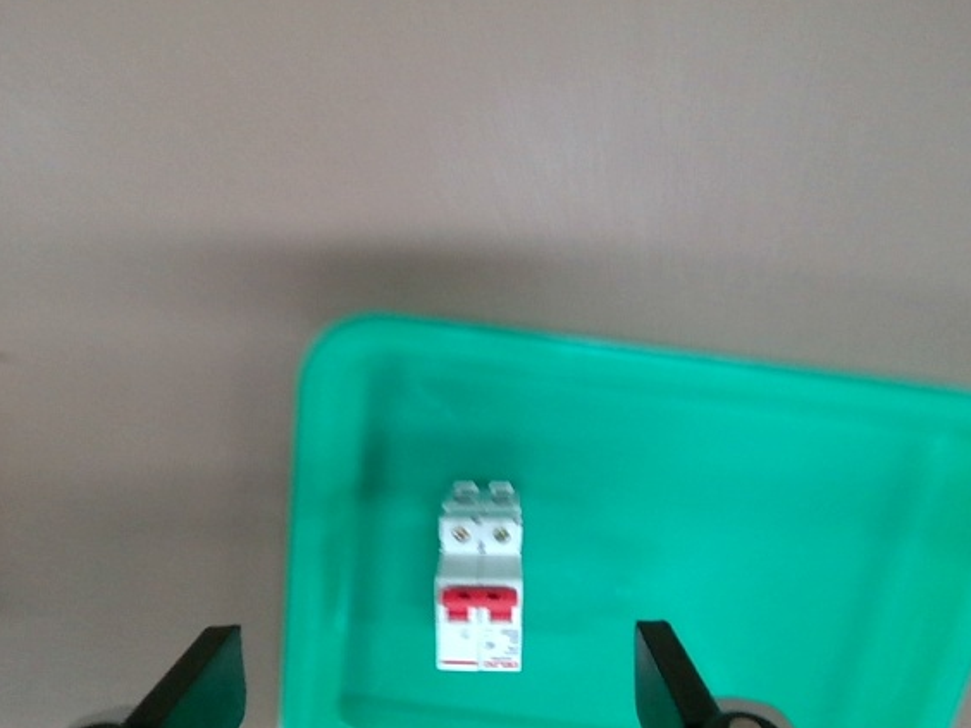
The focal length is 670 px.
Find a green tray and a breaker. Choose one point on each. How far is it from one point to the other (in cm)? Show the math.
Green tray: at (820, 525), depth ≈ 33.5 cm
Breaker: at (481, 582), depth ≈ 28.0 cm
Offset across the image ≈ 17.2 cm
Depth offset = 33.5 - 28.0 = 5.5 cm
Distance = sqrt(offset across the image^2 + depth offset^2) = sqrt(17.2^2 + 5.5^2) = 18.1 cm
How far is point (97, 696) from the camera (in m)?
0.375
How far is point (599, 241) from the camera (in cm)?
30.2
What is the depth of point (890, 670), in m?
0.341
